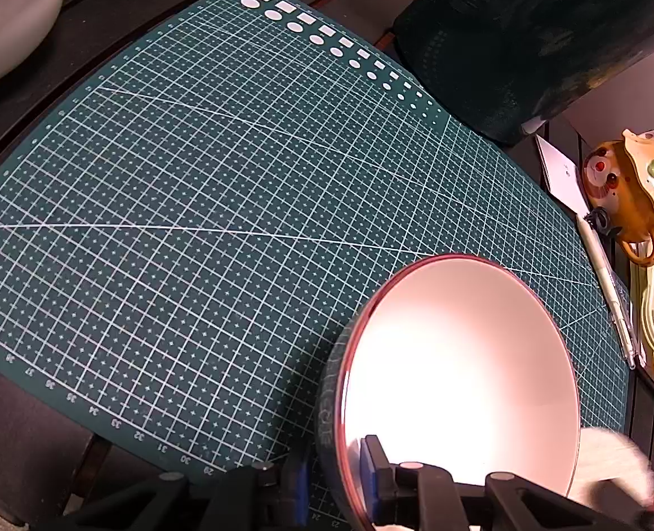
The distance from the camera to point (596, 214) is 12.9 inches.
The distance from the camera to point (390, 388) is 6.0 inches.
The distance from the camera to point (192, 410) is 5.6 inches.
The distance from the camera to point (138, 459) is 5.1 inches.
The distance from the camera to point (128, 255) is 6.0 inches.
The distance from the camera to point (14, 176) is 5.6 inches.
